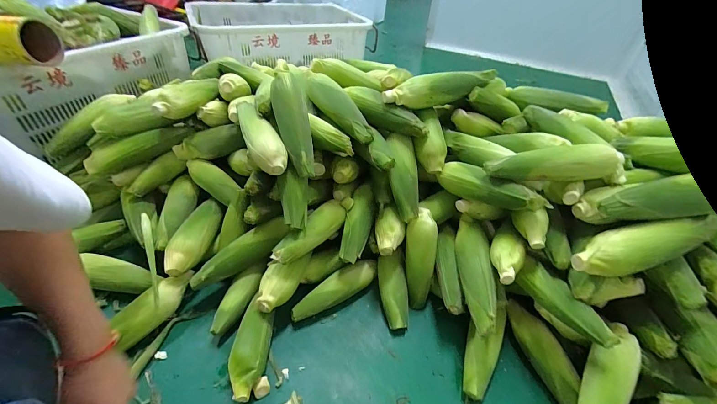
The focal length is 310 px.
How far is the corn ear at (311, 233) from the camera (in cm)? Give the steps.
Endpoints: (278, 262), (342, 202)
Actual size ≈ 18.2 cm
Size in the image = √((342 - 278)² + (262 - 202)²) = 88 px
Depth = focal length · actual size / size in the image = 310 · 18.2 / 88 = 64.1 cm
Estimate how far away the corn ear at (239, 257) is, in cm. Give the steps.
Endpoints: (190, 285), (287, 226)
Actual size ≈ 24.1 cm
Size in the image = √((287 - 190)² + (285 - 226)²) = 114 px
Depth = focal length · actual size / size in the image = 310 · 24.1 / 114 = 65.5 cm
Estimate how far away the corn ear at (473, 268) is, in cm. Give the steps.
Endpoints: (466, 216), (485, 335)
Actual size ≈ 24.2 cm
Size in the image = √((485 - 466)² + (335 - 216)²) = 121 px
Depth = focal length · actual size / size in the image = 310 · 24.2 / 121 = 62.0 cm
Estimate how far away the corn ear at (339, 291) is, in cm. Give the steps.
Endpoints: (291, 315), (376, 265)
Actual size ≈ 21.6 cm
Size in the image = √((376 - 291)² + (315 - 265)²) = 99 px
Depth = focal length · actual size / size in the image = 310 · 21.6 / 99 = 67.6 cm
